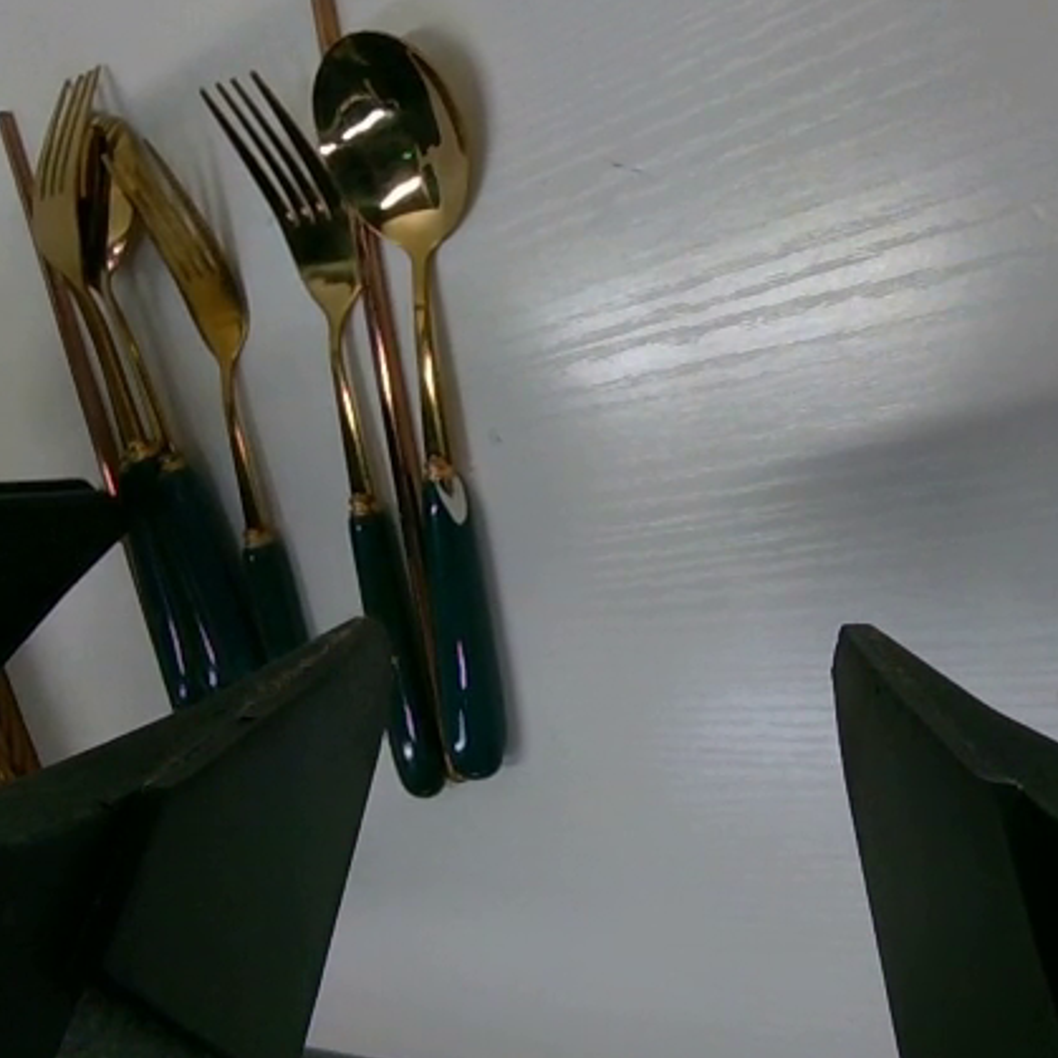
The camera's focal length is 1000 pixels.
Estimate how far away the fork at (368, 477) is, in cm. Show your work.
Actual size ≈ 16.9 cm
Opposite edges: (251, 74), (436, 709)
Apparent size = √((436 - 251)² + (709 - 74)²) = 661 px
Distance from the camera = focal length · actual size / apparent size = 1000 · 16.9 / 661 = 25.6 cm
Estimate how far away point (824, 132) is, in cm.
18.5
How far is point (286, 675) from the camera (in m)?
0.116
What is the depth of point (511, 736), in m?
0.266
